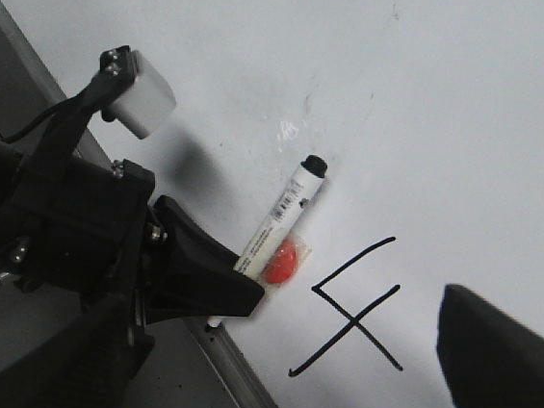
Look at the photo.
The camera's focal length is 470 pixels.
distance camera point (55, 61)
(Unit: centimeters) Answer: 47.0 centimeters.
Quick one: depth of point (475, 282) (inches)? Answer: 9.0 inches.
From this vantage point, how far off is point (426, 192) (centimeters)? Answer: 24.6 centimeters.
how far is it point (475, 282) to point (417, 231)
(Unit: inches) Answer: 1.5 inches.
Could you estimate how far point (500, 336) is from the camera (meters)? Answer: 0.087 meters.
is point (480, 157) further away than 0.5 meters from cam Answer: No.
